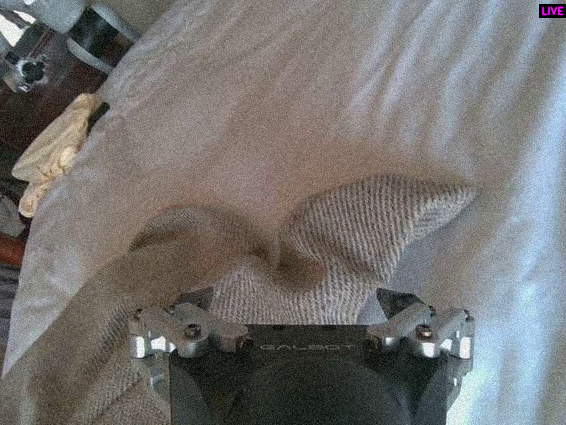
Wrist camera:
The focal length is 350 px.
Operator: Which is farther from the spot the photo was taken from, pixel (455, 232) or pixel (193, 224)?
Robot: pixel (193, 224)
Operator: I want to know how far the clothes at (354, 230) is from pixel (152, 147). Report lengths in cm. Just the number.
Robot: 61.7
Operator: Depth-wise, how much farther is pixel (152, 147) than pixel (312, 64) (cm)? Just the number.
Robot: 25.3
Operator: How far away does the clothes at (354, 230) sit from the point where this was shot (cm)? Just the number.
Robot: 25.8
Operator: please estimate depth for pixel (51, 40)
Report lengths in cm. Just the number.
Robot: 252.5
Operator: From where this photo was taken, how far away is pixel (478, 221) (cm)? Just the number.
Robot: 26.4
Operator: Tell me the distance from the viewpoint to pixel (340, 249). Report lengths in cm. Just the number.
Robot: 25.7
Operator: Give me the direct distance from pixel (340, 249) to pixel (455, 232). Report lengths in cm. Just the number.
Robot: 9.6
